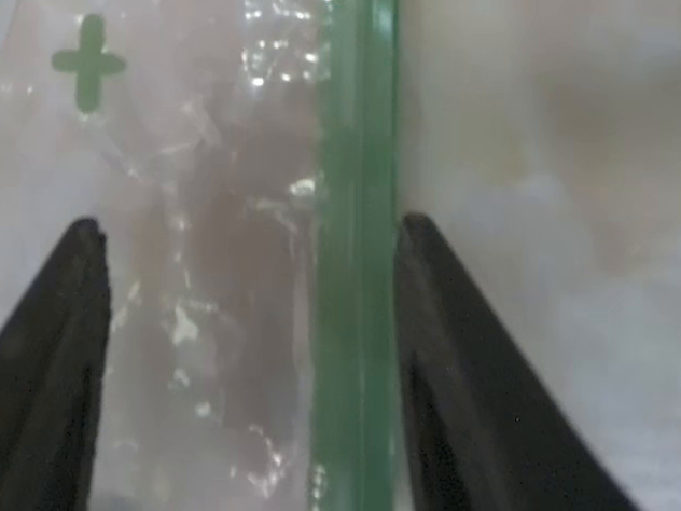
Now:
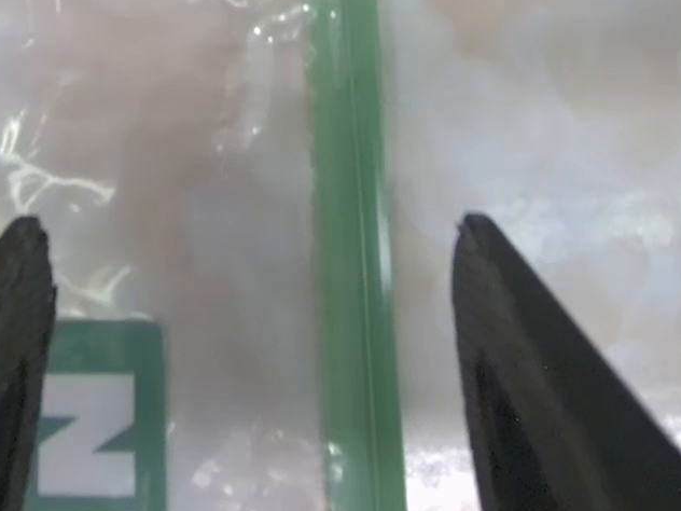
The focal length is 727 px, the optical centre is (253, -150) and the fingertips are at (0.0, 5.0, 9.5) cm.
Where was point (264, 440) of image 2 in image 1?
out of view
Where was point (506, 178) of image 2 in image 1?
[653, 429]
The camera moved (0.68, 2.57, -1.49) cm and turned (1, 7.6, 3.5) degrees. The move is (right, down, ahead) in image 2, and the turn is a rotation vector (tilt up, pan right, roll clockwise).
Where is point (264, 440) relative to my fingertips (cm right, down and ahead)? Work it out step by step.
Match in image 1: out of view, so can't triangulate
Estimated depth ≈ 11.4 cm
Right of the camera ≈ 0.2 cm
Down from the camera ≈ 8.7 cm
Offset = (right, down, depth) - fingertips = (0.2, 8.7, 11.4) - (0.0, 5.0, 9.5) = (0.2, 3.7, 1.9) cm
If I closed now, would that point be between the fingertips? no
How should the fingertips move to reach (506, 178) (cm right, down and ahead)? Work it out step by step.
Match in image 1: (653, 429)
Lens distortion: small
With the camera's turn undone = (653, 429) rotated by (-1, -7.6, -3.5) degrees = (572, 391)
Parallax in y = 391 - 178 = 213 px
Pixels from centre = 391 - (-150) = 541 px
Depth = (focal length × move down - pixels from centre × move ahead) / parallax = (727 × 2.57 - 541 × (-1.49)) / 213 = (1868.39 - (-806.09)) / 213 = 2674.48 / 213 = 12.6 cm
Right of the camera ≈ 4.4 cm
Down from the camera ≈ 5.3 cm
Offset = (right, down, depth) - fingertips = (4.4, 5.3, 12.6) - (0.0, 5.0, 9.5) = (4.4, 0.3, 3.1) cm
If I closed now, would that point be between the fingertips? no
